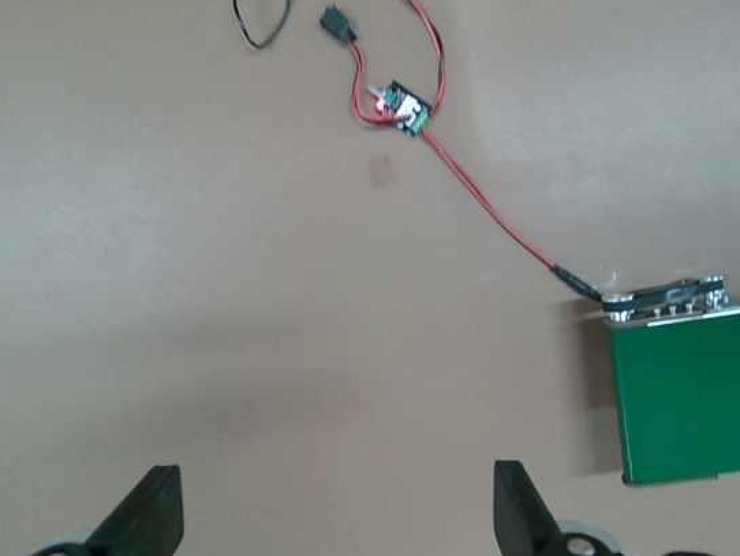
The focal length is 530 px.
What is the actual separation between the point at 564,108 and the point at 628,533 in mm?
451

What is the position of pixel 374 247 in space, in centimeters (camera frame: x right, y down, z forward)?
(0.5, -3.1, 54.2)

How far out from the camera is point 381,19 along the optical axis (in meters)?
0.52

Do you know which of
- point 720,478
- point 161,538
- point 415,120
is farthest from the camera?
point 720,478

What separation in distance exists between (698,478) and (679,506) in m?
0.10

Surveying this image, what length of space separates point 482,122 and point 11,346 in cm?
55.2

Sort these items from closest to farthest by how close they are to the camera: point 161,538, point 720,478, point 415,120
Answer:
point 161,538, point 415,120, point 720,478

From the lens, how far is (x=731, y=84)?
0.51 meters

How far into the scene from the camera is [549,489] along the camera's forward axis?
0.56m

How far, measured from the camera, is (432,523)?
0.57 meters

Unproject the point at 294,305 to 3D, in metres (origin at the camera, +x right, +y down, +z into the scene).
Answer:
(-0.079, 0.028, 0.553)

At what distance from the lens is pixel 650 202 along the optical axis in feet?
1.72

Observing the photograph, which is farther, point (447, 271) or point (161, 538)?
point (447, 271)

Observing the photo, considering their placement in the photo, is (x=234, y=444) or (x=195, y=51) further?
(x=234, y=444)

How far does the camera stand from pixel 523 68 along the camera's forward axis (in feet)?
1.69

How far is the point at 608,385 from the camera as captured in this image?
0.55 m

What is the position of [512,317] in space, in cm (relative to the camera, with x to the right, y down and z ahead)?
(14.7, 4.1, 54.3)

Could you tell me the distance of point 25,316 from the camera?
0.57 m

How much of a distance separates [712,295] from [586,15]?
0.29m

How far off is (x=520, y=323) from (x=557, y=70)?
25.4 centimetres

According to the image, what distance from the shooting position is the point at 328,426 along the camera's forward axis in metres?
0.56

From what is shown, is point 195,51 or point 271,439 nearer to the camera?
point 195,51

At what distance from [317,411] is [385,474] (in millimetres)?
100
